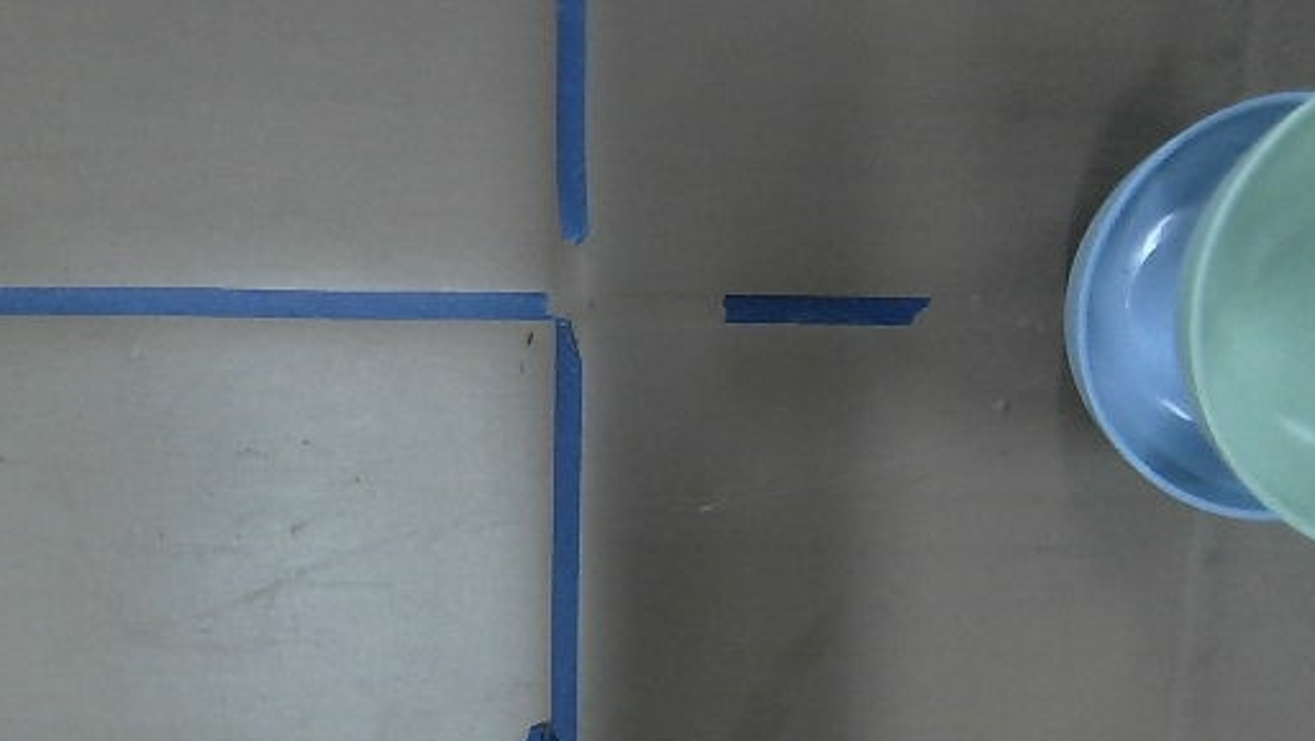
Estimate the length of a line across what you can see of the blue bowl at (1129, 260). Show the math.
Actual size: about 11.8 cm
Opposite edges: (1162, 488), (1193, 125)
Size in pixels = sqrt((1193 - 1162)^2 + (488 - 125)^2) = 364 px
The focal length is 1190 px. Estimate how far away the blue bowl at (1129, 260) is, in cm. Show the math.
Distance = focal length * actual size / size in pixels = 1190 * 11.8 / 364 = 38.6 cm
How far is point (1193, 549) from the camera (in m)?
0.449
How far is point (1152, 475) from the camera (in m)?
0.390
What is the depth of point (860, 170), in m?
0.421
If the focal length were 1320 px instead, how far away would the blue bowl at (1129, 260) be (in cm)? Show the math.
Distance = focal length * actual size / size in pixels = 1320 * 11.8 / 364 = 42.8 cm
